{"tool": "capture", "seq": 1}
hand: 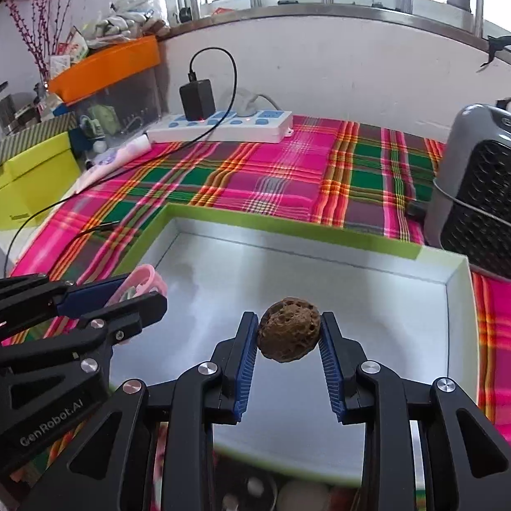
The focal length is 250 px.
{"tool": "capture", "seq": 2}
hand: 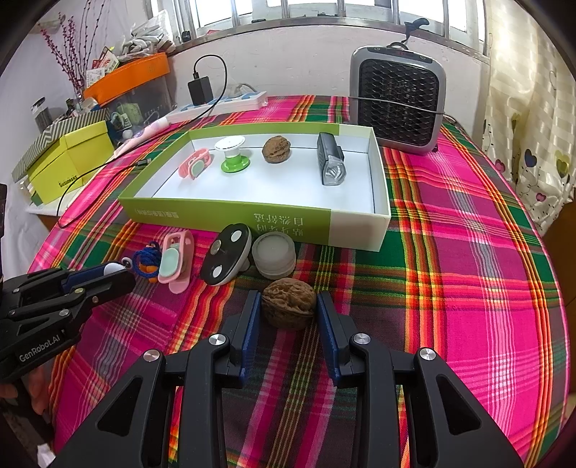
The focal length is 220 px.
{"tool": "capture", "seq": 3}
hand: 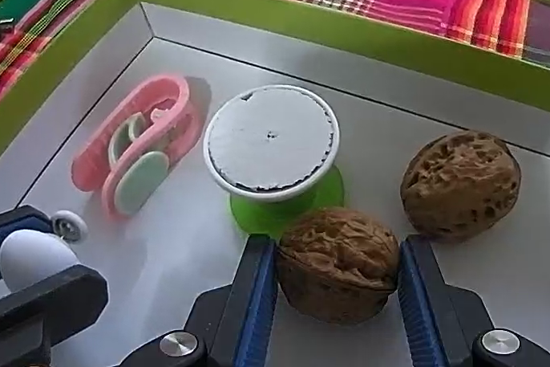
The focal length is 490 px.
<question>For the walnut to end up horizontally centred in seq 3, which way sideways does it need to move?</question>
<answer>left</answer>
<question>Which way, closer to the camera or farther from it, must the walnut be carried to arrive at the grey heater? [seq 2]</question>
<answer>farther</answer>
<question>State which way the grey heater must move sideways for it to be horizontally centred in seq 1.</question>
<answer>left</answer>
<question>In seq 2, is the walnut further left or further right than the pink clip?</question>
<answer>right</answer>
